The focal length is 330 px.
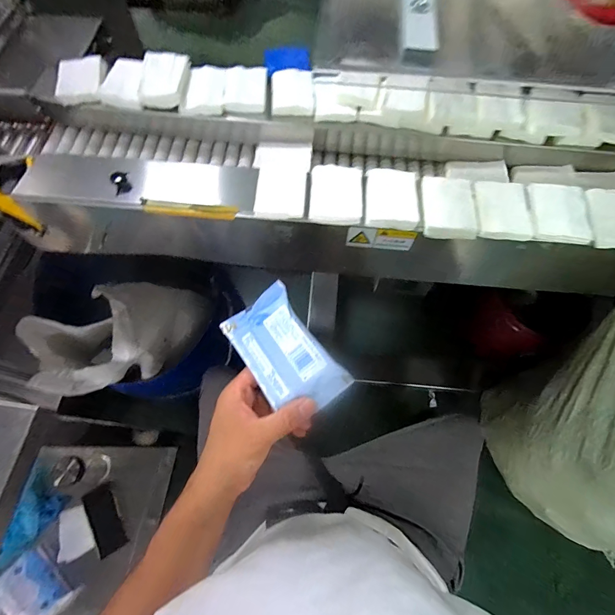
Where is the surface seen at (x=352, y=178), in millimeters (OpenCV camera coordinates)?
(69, -200, 519)

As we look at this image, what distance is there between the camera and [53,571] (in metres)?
0.776

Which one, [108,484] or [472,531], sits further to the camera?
[472,531]

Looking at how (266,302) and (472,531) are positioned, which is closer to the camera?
(266,302)

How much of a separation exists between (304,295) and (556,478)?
88.7cm

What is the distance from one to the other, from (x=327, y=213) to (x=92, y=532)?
95.2 cm

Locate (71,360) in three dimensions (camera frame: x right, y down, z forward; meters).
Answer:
(-0.648, 0.144, 0.918)

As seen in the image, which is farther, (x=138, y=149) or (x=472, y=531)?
(x=472, y=531)

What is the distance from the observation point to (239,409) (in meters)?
0.343

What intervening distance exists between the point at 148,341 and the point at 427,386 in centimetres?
103.2

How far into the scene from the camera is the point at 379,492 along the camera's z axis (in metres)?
0.577

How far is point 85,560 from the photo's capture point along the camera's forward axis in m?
0.806

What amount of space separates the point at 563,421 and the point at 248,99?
92.4 cm

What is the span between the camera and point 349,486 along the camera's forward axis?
579 millimetres

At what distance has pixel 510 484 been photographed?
101.1cm

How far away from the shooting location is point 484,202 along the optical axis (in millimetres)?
502

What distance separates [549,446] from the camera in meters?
0.806

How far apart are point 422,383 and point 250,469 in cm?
114.9

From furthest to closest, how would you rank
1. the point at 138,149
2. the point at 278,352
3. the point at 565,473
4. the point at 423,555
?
the point at 565,473 → the point at 138,149 → the point at 423,555 → the point at 278,352

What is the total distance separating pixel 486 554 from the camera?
120.1 cm

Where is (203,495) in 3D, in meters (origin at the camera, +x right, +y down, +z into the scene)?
(-0.100, 0.182, 0.323)

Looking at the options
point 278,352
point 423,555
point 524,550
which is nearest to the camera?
point 278,352

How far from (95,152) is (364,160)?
0.532m
